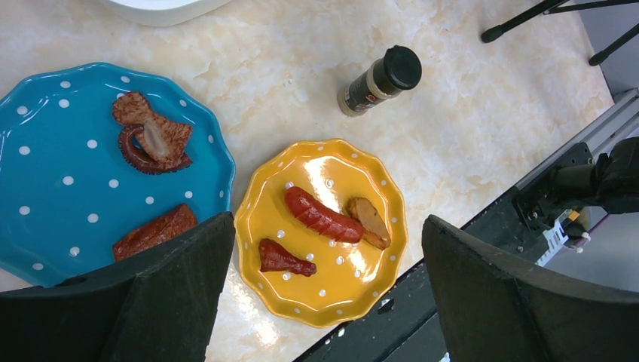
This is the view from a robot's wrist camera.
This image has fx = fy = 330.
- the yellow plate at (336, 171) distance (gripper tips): 9 in
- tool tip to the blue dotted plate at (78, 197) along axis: 3 in
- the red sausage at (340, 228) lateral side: Right
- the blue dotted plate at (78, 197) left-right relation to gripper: Left
